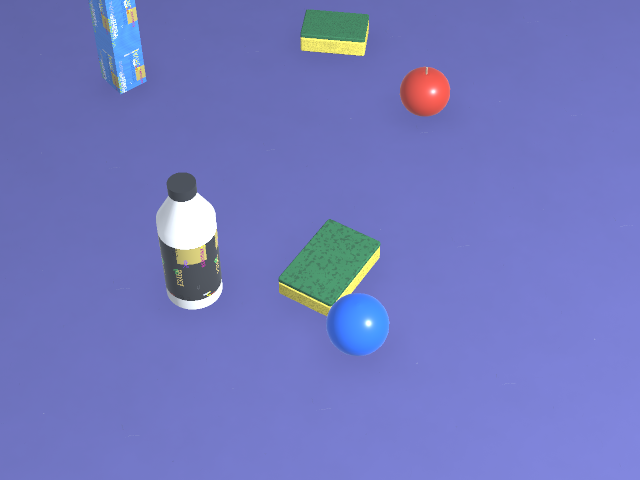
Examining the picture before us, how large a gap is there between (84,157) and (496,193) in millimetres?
509

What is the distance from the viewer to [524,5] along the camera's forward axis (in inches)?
66.04

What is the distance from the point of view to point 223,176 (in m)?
1.449

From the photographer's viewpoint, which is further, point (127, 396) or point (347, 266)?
point (347, 266)

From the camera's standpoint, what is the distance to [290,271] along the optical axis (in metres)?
1.311

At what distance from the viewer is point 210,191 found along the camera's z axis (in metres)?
1.432

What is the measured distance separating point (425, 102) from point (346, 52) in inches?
6.79

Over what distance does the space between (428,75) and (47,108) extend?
49.2 cm

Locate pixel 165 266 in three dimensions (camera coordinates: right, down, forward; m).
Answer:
(-0.166, 0.028, 1.276)

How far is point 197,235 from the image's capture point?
1226 millimetres

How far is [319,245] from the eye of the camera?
133.7 centimetres

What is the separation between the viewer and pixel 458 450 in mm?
1187

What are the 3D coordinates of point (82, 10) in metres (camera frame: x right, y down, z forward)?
(-0.335, -0.323, 1.673)

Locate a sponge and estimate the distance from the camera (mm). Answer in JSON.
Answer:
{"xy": [334, 32], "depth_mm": 1590}

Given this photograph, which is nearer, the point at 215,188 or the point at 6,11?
the point at 215,188

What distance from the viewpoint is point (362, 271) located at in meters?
1.325

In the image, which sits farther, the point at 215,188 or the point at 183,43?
the point at 183,43

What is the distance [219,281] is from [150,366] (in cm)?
12.3
